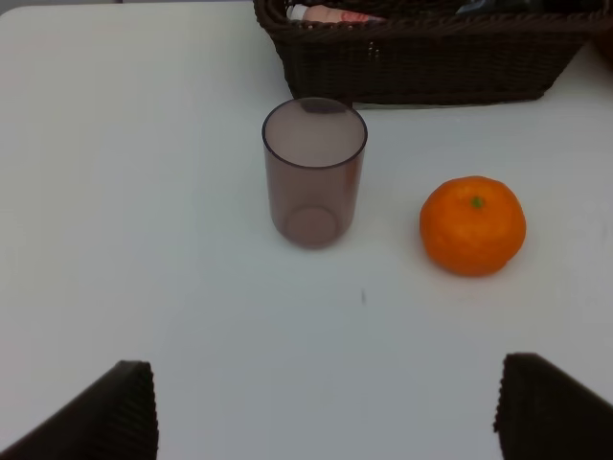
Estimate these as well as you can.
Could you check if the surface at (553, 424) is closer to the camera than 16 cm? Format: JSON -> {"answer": true}
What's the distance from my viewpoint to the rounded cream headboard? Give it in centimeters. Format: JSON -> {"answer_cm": null}
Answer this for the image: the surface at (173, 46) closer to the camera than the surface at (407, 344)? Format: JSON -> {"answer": false}
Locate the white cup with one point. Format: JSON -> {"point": null}
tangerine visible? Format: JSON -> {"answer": true}
